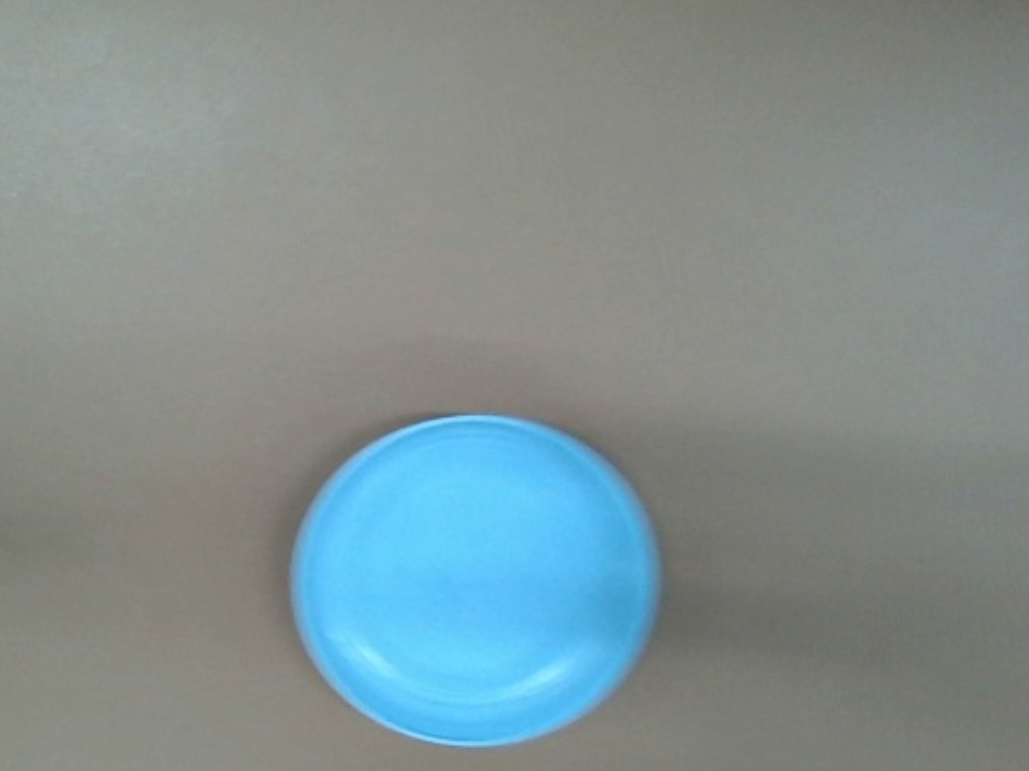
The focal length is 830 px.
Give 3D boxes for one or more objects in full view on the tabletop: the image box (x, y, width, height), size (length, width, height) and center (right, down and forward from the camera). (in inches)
blue plastic lid: [292, 415, 366, 330], [7.8, 7.4, 0.9], [-0.9, 4.4, 18.2] in

